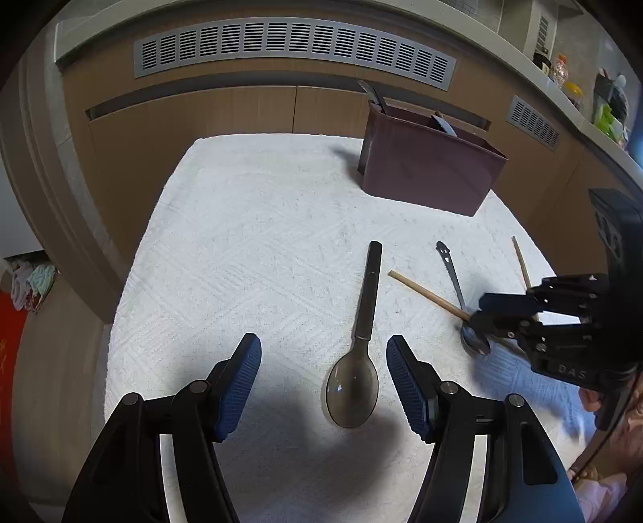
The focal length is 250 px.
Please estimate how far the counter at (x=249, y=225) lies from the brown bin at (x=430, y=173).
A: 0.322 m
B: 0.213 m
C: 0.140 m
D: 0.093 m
B: 0.213 m
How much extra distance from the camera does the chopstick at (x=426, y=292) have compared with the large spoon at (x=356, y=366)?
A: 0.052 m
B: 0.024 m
A: 0.052 m
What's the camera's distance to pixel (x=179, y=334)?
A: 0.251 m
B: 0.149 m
B: 0.149 m
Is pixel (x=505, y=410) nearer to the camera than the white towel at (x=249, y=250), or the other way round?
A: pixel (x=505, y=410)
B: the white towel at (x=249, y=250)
A: pixel (x=505, y=410)
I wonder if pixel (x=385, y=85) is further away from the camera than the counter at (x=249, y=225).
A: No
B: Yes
B: Yes
